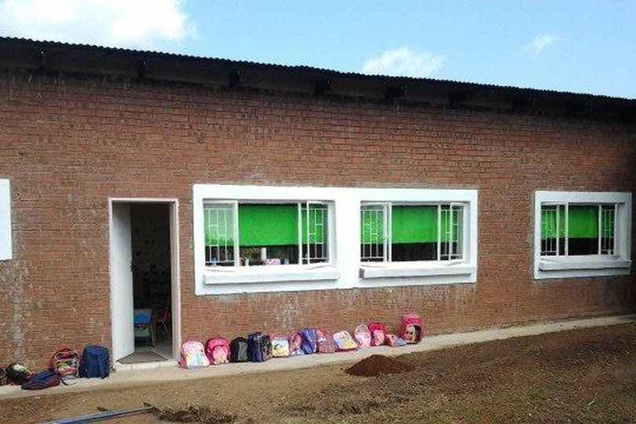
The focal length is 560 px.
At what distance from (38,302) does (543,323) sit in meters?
9.19

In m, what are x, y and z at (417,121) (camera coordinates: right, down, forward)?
(1.80, -1.64, 10.15)

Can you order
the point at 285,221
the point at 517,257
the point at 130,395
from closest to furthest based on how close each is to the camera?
the point at 130,395 → the point at 285,221 → the point at 517,257

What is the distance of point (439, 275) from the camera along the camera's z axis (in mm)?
10297

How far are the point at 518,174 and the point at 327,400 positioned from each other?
6495mm

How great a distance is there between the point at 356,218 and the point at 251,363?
9.70 feet

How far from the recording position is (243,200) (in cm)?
897

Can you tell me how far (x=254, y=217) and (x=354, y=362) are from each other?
110 inches

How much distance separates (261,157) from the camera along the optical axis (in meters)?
9.05

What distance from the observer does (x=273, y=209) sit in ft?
30.4

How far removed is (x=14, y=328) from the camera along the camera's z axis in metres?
7.74

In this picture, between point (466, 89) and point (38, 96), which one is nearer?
point (38, 96)

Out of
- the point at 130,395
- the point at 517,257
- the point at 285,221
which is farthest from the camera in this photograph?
the point at 517,257

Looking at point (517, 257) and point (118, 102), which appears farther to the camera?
point (517, 257)

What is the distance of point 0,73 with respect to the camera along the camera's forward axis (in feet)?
25.2

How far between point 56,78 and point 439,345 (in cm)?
738

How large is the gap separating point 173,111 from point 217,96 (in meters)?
0.72

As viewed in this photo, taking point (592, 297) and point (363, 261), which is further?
point (592, 297)

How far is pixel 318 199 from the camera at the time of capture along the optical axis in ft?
30.9

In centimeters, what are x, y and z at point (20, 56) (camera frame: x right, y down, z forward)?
(-404, -211, 762)

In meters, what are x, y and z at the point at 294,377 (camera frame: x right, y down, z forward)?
(-0.34, 2.33, 7.90)

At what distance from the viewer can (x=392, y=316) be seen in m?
10.0

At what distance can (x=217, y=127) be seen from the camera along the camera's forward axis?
8789 mm
